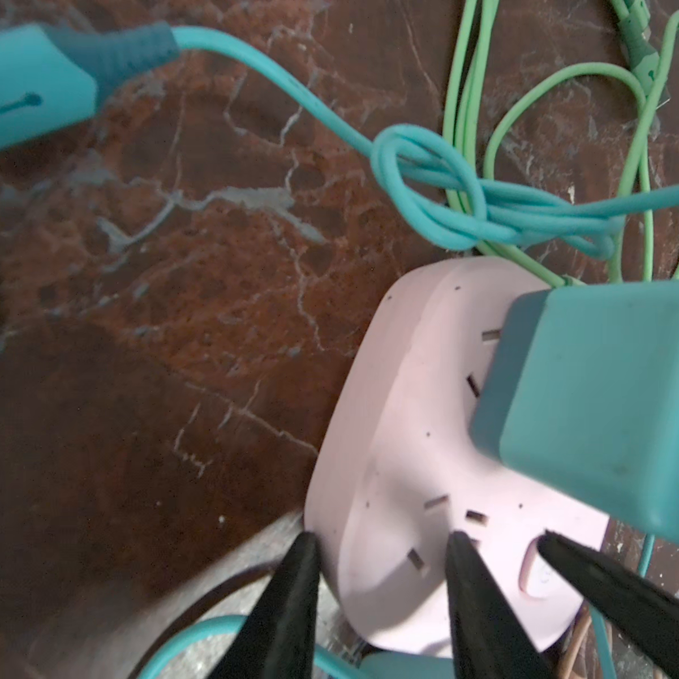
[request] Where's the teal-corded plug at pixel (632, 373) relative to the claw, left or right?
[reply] For the teal-corded plug at pixel (632, 373), it's right.
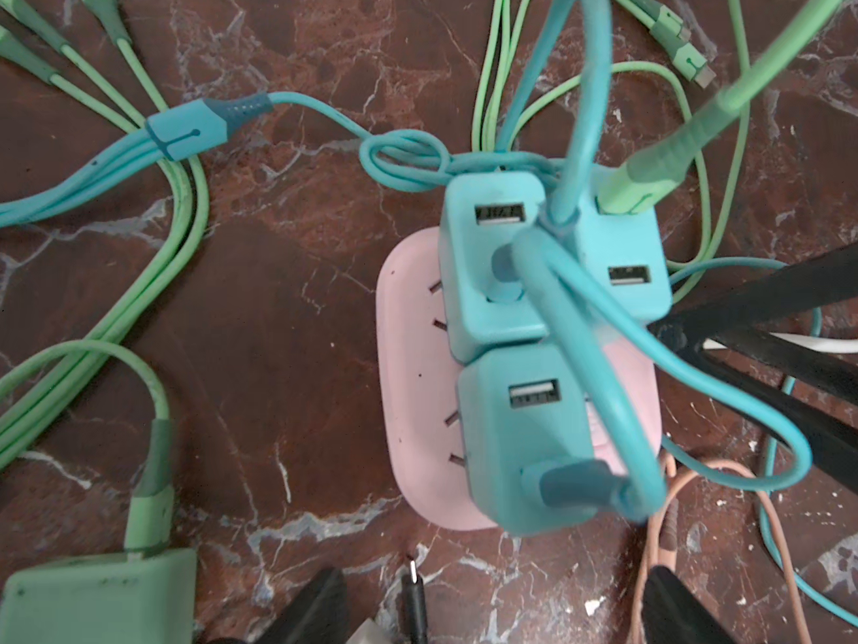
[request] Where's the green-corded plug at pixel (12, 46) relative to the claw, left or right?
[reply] For the green-corded plug at pixel (12, 46), it's left.
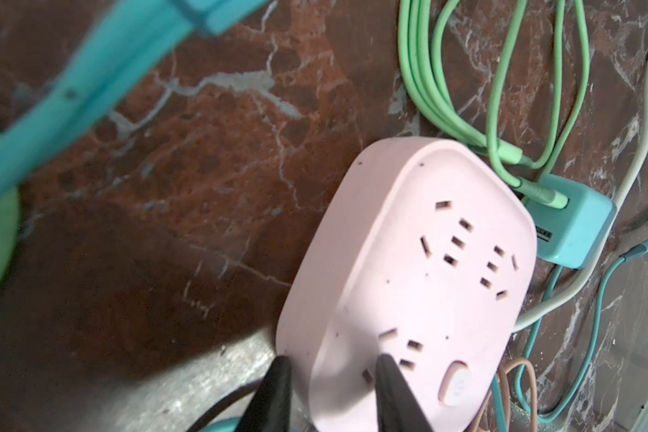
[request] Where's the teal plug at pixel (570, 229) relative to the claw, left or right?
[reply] For the teal plug at pixel (570, 229), it's right.
